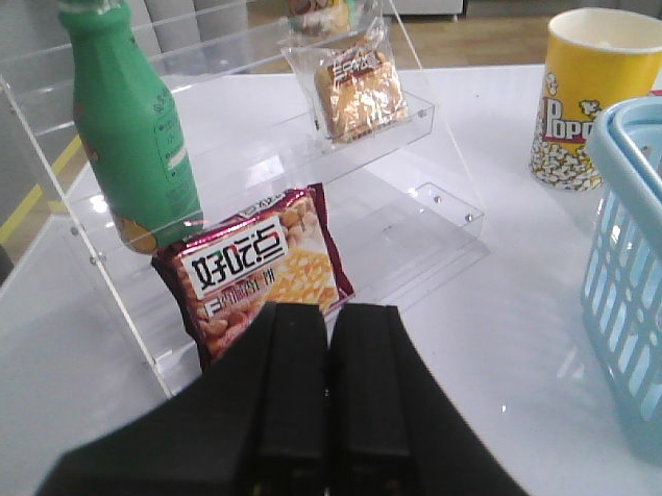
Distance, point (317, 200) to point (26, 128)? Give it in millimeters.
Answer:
210
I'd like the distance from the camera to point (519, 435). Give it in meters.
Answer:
0.384
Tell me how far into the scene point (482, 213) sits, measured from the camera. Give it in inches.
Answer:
22.6
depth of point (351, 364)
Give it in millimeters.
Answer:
92
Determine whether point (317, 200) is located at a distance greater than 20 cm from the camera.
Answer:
Yes.
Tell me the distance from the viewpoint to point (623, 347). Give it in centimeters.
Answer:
37.9
